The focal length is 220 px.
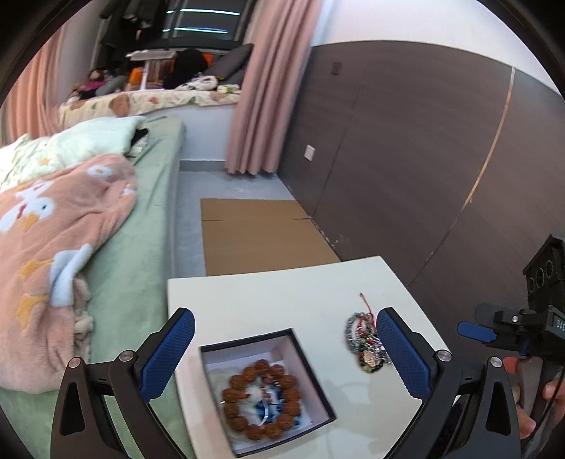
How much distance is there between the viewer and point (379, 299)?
0.375 metres

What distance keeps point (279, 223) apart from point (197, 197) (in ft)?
1.836

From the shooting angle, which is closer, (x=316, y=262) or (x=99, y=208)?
(x=99, y=208)

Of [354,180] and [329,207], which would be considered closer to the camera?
[354,180]

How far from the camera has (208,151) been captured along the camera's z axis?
5.013 feet

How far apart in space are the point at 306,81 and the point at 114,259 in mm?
1659

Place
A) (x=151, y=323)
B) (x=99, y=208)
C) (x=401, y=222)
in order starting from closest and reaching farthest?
(x=151, y=323)
(x=99, y=208)
(x=401, y=222)

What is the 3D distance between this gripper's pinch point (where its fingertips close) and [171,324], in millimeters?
69

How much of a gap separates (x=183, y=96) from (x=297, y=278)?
60.15 inches

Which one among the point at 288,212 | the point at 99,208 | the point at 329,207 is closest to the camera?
the point at 99,208

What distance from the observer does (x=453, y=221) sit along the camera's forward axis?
571mm

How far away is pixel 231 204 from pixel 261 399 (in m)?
1.254

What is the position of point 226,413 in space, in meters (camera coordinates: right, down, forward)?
(-0.059, 0.172, 0.168)

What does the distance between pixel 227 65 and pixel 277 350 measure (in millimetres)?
1943

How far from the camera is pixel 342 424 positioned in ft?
0.635

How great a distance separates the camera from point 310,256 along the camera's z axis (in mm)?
1131

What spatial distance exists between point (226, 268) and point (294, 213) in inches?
25.99

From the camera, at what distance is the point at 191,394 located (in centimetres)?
18.6

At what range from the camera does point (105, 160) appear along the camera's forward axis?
1.337 ft

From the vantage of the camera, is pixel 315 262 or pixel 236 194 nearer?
pixel 315 262

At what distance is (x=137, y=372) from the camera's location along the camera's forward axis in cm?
5.4

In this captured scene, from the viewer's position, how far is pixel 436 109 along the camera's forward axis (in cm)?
53.7

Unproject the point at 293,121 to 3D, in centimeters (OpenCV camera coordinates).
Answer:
(7.1, -97.7, 151.1)

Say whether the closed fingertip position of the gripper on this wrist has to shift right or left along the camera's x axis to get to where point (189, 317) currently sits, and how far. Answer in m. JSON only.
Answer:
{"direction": "left", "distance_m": 0.047}

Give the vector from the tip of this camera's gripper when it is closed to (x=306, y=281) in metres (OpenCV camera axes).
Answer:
(0.038, 0.027, 0.241)

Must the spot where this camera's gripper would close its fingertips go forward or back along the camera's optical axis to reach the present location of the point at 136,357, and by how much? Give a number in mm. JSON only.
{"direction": "back", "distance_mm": 70}

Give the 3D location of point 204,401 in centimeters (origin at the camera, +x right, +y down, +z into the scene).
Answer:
(-8.9, 17.5, 18.5)
